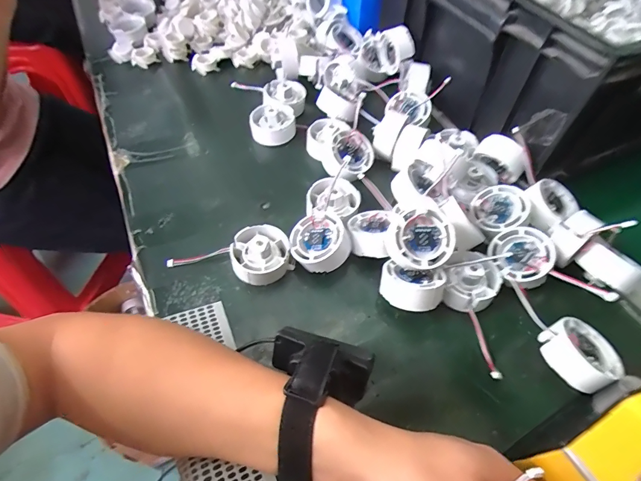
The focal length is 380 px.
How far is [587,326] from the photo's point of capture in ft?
1.050

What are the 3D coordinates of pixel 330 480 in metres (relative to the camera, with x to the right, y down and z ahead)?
(0.006, 0.138, 0.221)

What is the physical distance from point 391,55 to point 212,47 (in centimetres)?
28.8

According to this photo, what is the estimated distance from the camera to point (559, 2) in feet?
1.839

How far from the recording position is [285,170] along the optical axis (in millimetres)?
448

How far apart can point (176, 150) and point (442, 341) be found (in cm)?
37.2

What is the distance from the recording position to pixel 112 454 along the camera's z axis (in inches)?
37.11

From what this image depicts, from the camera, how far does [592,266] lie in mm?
367

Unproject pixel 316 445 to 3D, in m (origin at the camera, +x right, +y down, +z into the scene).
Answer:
(-0.002, 0.116, 0.218)

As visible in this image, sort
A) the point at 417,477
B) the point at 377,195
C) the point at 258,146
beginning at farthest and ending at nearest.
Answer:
the point at 258,146, the point at 377,195, the point at 417,477

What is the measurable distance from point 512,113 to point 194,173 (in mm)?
365

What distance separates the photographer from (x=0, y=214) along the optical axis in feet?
2.352

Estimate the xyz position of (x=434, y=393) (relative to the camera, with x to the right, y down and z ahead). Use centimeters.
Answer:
(9.2, 12.3, 30.8)

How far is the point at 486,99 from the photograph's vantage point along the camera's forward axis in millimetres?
450

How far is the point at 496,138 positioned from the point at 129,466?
105.0cm

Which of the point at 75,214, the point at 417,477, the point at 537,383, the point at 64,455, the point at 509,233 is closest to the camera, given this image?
the point at 417,477

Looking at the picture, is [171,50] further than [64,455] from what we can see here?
No

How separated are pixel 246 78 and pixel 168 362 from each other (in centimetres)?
49.7

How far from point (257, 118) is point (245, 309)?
25.7 centimetres

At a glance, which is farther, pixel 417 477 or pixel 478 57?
pixel 478 57

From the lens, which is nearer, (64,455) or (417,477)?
(417,477)

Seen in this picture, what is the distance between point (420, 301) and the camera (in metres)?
0.324

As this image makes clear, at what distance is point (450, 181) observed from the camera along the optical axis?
1.297 feet
